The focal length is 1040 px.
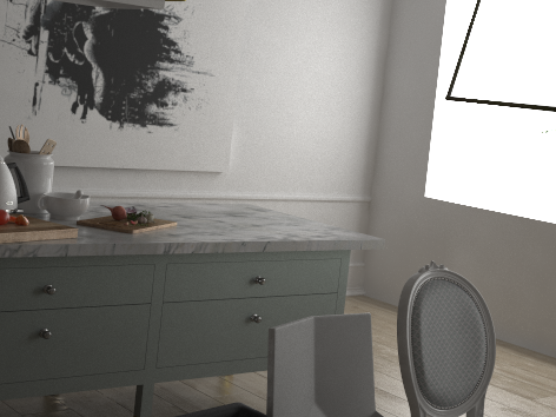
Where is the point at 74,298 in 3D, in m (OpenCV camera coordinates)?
(-0.63, 0.28, 3.29)

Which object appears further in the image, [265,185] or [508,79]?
[265,185]

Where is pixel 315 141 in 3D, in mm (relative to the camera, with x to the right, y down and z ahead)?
(223, -401, 6256)

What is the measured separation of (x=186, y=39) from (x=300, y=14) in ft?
2.74

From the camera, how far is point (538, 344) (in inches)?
221

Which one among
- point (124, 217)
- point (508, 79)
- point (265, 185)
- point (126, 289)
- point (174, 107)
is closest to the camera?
point (508, 79)

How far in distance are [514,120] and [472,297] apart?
3.55m

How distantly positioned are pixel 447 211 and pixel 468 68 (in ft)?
15.0

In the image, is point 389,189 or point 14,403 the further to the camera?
point 389,189

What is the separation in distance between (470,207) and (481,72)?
175 inches

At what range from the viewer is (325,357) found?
8.05ft

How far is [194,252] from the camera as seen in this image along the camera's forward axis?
3431mm

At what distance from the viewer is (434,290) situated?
2.80m

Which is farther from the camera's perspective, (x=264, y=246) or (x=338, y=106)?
(x=338, y=106)

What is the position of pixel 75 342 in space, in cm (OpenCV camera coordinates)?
(-63, 42, 331)

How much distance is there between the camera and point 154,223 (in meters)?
3.66

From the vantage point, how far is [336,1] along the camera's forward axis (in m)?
6.18

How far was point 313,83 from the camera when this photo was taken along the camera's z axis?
618cm

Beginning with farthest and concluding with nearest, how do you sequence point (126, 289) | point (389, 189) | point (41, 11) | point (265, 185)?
point (389, 189) → point (265, 185) → point (41, 11) → point (126, 289)

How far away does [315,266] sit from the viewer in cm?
389

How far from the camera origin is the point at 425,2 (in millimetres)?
6249

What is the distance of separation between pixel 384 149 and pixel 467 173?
0.54 metres

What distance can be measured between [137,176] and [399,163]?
5.72ft
